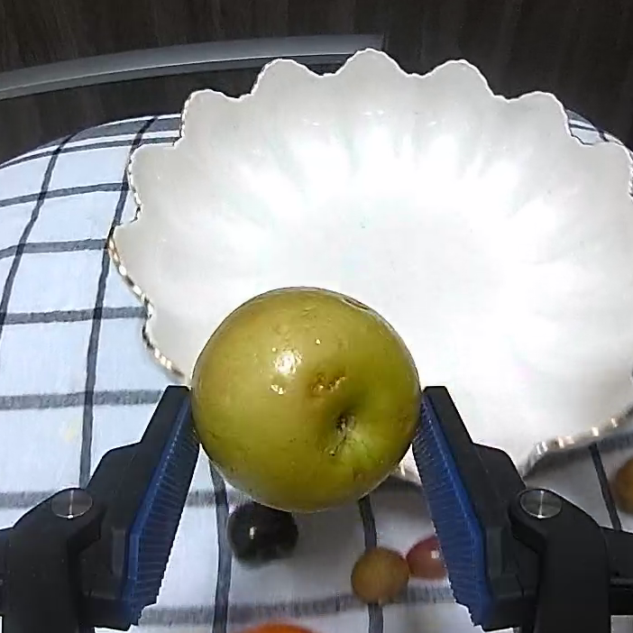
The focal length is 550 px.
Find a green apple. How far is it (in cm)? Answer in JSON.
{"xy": [303, 387], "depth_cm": 9.7}
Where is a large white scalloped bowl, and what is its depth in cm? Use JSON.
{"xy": [448, 204], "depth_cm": 34.5}
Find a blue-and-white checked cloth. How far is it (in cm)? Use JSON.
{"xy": [7, 367], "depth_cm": 25.9}
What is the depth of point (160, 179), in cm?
28.4
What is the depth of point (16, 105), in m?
0.624
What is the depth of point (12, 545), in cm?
6.2
